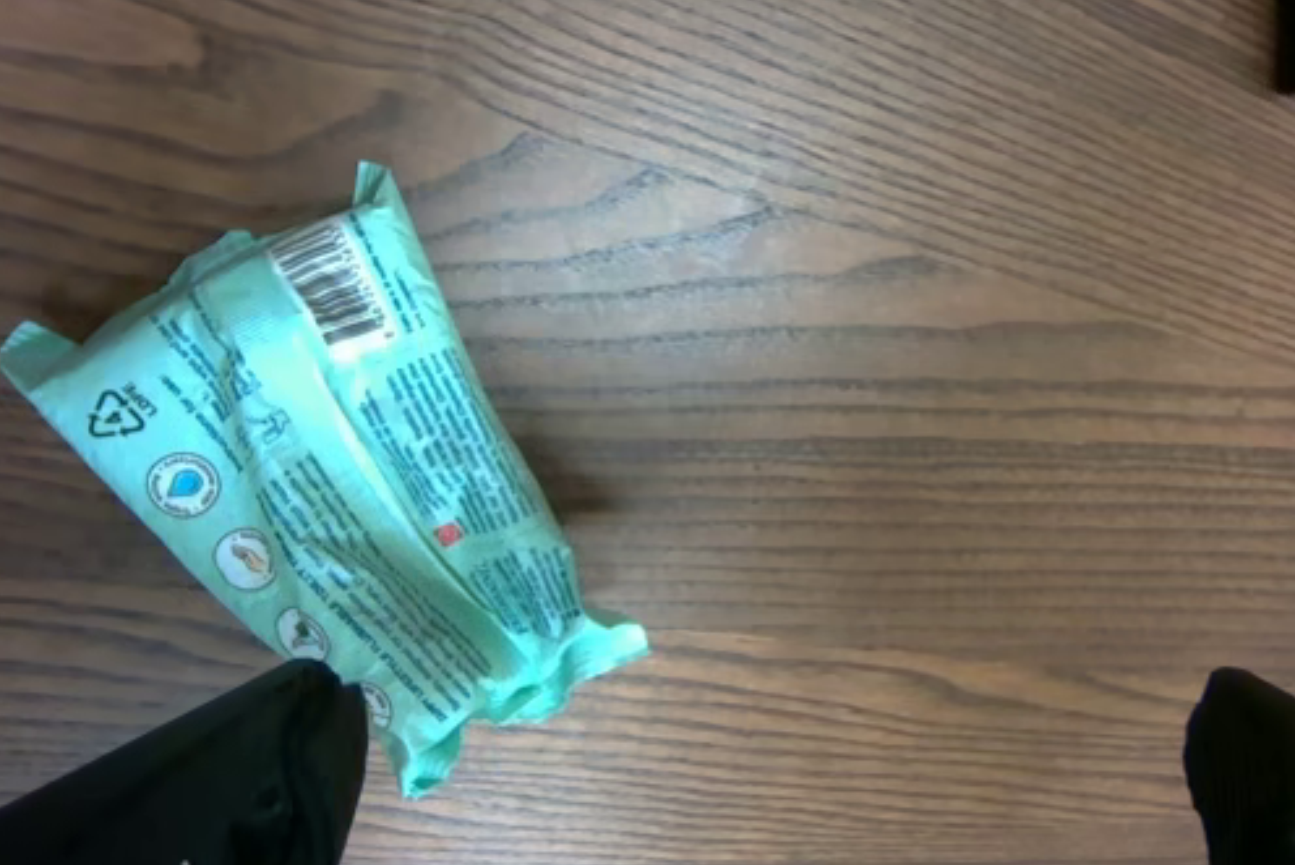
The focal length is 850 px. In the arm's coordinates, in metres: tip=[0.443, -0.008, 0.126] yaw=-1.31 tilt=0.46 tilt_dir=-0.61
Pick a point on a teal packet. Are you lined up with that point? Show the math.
Teal packet: pixel (267, 406)
Going straight down, the gripper lands at: (565, 461)
Offset right in the picture ≈ -0.062 m
Offset up in the picture ≈ 0.022 m
Picture right, in the arm's axes = (cos(yaw), sin(yaw)) = (cos(-1.31), sin(-1.31)) = (0.258, -0.966)
Picture up, in the arm's axes = (-sin(yaw), cos(yaw)) = (0.966, 0.258)
Move = offset right * picture right + offset up * picture up = -0.062 * (0.258, -0.966) + 0.022 * (0.966, 0.258) = (0.005, 0.066) m
New position = tip + move = (0.443, -0.008) + (0.005, 0.066) = (0.448, 0.058) m
Distance to move = sqrt(0.005^2 + 0.066^2) = 0.066 m
Lined up (within 0.02 m)? 0.066 >= 0.02, so no
